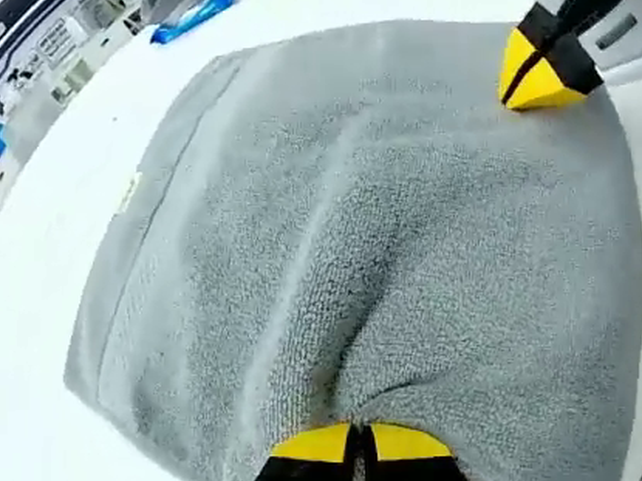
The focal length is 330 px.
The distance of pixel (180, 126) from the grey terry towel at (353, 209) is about 27.2 cm.
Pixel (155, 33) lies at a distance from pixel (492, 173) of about 63.3 cm.
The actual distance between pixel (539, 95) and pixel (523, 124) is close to 6.6 cm.
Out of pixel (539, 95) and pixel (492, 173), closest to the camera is pixel (539, 95).
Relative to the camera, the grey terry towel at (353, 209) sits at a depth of 19.5 cm.
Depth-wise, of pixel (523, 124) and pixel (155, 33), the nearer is pixel (523, 124).
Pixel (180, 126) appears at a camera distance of 34.9 cm.
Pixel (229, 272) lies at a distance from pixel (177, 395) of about 9.2 cm.
